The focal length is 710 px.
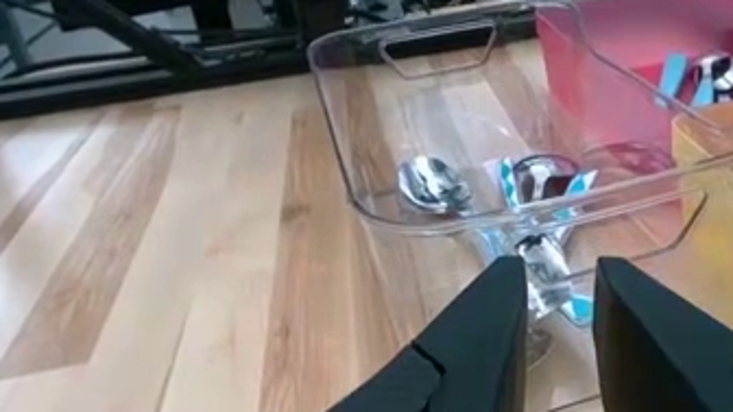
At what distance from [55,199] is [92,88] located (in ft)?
0.711

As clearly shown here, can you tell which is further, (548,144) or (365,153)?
(365,153)

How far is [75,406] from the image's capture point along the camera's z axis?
355 millimetres

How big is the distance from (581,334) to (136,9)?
935 millimetres

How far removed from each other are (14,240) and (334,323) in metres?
0.266

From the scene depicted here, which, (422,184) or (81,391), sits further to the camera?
(422,184)

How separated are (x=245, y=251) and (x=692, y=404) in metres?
0.400

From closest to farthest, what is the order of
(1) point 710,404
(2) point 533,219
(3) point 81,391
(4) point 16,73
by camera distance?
(1) point 710,404, (2) point 533,219, (3) point 81,391, (4) point 16,73

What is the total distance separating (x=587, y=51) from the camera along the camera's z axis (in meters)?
0.449

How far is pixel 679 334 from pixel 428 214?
1.182 ft

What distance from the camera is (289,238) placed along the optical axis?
1.493ft

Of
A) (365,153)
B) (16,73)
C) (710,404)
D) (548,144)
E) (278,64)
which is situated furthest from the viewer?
(16,73)

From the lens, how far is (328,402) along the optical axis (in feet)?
1.056

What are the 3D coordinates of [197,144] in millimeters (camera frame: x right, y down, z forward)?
(-136, -52, 618)

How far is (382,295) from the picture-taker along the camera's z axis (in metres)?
0.382

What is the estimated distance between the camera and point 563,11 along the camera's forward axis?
57.9cm

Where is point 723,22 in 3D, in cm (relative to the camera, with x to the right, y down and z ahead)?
(32.2, -16.6, 58.7)

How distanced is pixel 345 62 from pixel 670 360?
0.686 meters

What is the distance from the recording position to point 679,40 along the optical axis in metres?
0.600

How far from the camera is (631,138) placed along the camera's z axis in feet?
1.388

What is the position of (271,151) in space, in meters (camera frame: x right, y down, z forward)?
(-0.072, -0.044, 0.583)

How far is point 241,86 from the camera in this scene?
744mm
